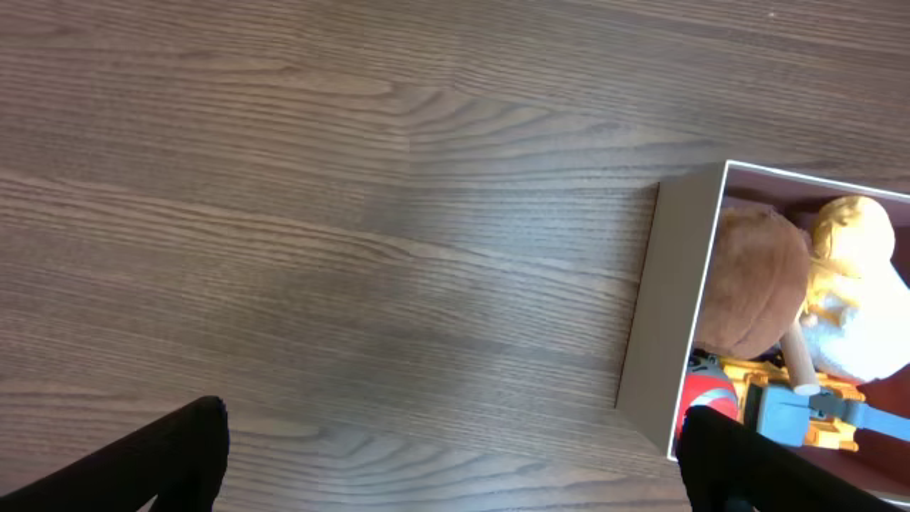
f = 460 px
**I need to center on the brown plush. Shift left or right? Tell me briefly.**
Easy: right.

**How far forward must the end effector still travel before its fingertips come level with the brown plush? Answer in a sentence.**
It's 18.9 cm.

